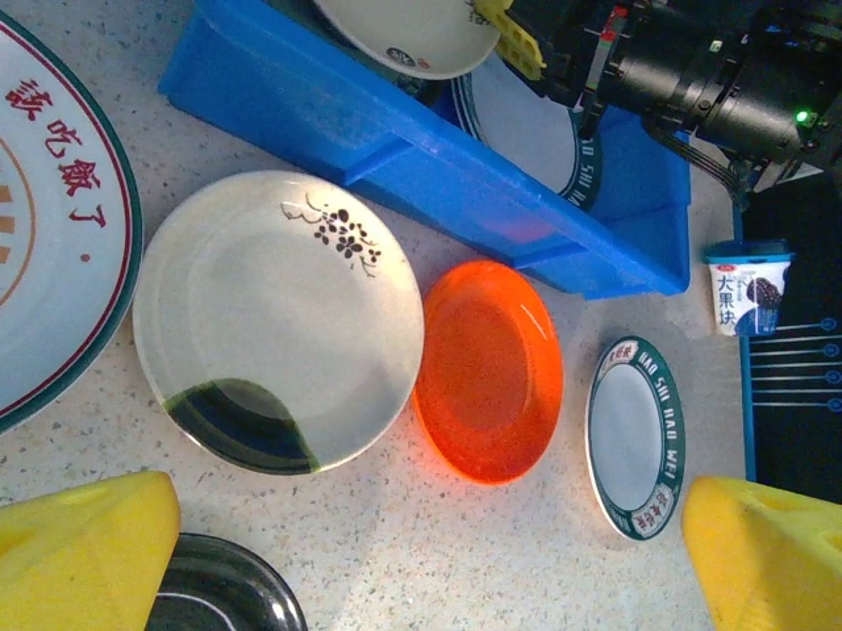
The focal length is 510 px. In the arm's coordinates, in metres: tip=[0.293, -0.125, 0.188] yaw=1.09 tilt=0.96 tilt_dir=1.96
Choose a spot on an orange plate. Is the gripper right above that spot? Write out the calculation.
Orange plate: pixel (487, 372)
Going straight down, the gripper lands at: (154, 452)
Gap right in the image ~ 0.210 m
Gap up in the image ~ 0.049 m
Image right, in the arm's axes = (cos(yaw), sin(yaw)) = (cos(1.09), sin(1.09)) = (0.462, 0.887)
Image up, in the arm's axes = (-sin(yaw), cos(yaw)) = (-0.887, 0.462)
Move = gap right * image right + gap up * image up = 0.210 * (0.462, 0.887) + 0.049 * (-0.887, 0.462) = (0.054, 0.209) m
Goal = tip + move = (0.293, -0.125) + (0.054, 0.209) = (0.347, 0.084) m
Length of the move = sqrt(0.054**2 + 0.209**2) = 0.216 m
Lined up (within 0.02 m)? 0.216 >= 0.02, so no
